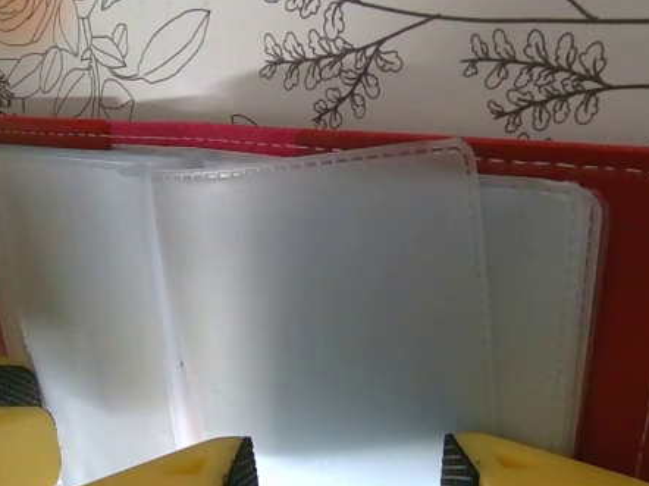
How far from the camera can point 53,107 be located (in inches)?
4.90

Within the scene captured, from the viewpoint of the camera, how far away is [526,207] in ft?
0.247

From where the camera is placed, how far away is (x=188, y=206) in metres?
0.099

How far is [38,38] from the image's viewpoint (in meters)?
0.121

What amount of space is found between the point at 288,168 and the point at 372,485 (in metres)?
0.057

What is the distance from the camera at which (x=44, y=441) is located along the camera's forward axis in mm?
114

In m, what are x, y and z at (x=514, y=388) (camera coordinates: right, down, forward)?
(0.028, 0.021, 0.084)

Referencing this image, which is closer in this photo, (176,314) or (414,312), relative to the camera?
(414,312)

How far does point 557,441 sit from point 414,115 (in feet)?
0.174

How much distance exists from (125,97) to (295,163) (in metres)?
0.046

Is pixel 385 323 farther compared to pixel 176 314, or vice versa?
pixel 176 314

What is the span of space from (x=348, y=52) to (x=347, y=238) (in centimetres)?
2.9

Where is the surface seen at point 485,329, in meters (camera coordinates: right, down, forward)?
(0.023, 0.013, 0.083)

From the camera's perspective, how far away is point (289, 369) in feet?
0.325

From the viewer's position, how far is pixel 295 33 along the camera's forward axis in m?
0.091

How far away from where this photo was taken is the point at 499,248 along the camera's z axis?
0.078 meters

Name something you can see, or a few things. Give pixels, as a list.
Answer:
- clear sleeves (310,301)
